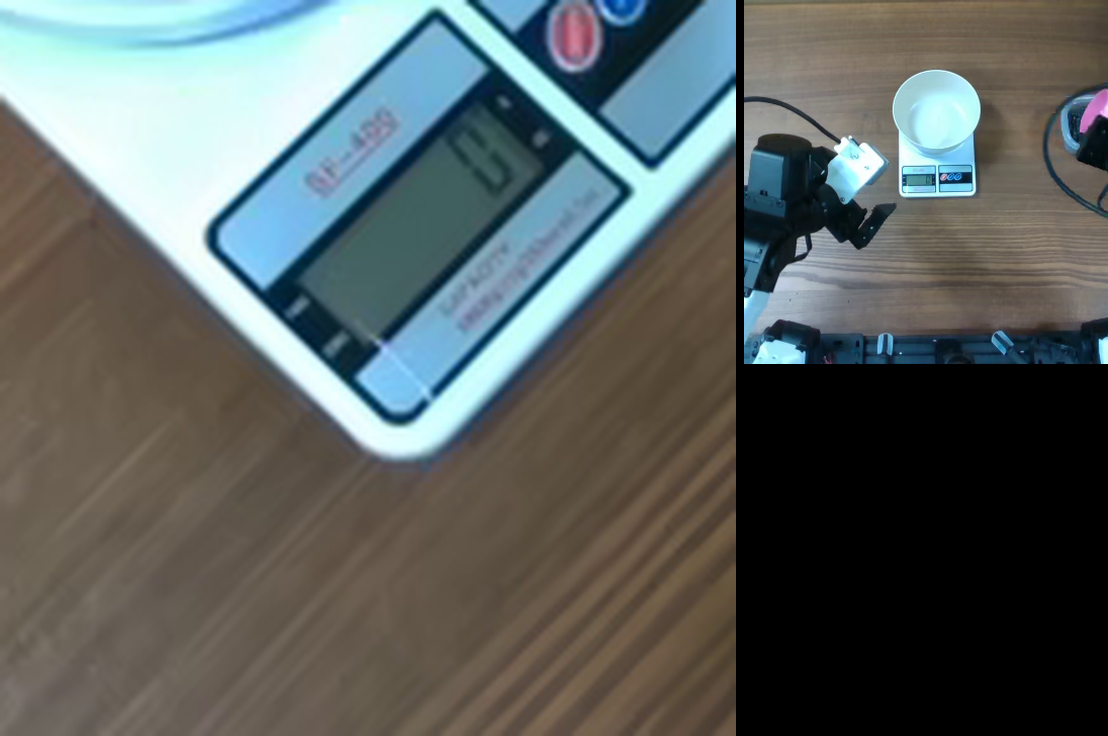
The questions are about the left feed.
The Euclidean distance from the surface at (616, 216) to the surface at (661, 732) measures 101 mm.
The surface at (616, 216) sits 326 mm from the camera.
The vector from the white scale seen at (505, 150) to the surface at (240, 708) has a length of 120 mm.
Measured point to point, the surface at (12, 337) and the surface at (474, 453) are 98 mm apart.
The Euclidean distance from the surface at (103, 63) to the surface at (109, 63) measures 1 mm.
